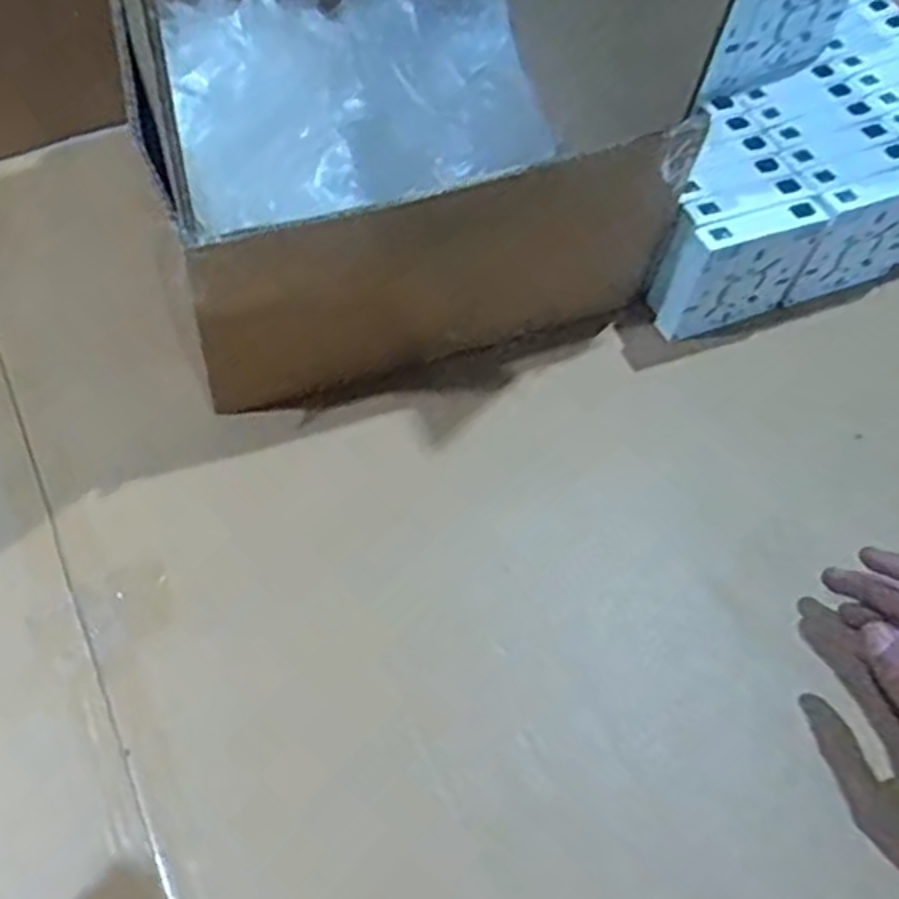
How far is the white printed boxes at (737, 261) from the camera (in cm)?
58.7
